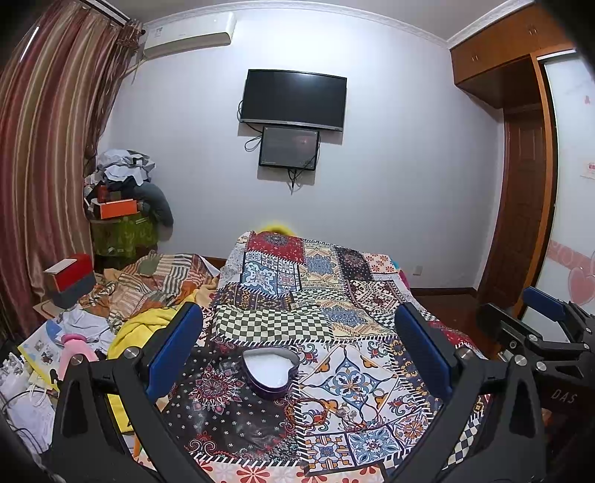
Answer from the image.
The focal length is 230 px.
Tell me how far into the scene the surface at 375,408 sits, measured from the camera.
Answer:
~28.5 cm
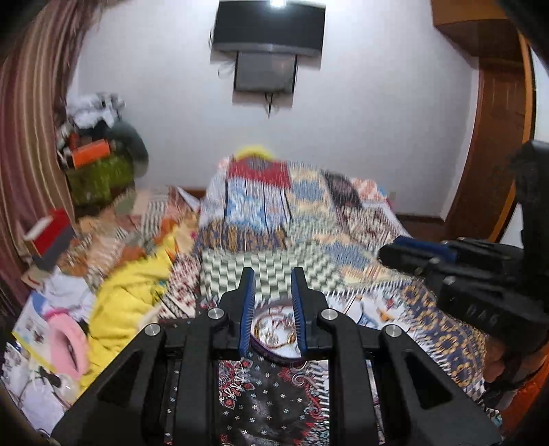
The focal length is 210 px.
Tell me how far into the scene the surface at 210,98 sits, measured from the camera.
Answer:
~124.1 cm
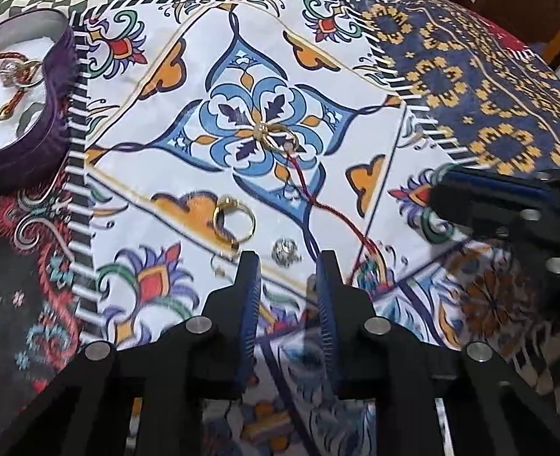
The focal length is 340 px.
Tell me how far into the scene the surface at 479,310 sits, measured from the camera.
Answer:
~13.2 cm
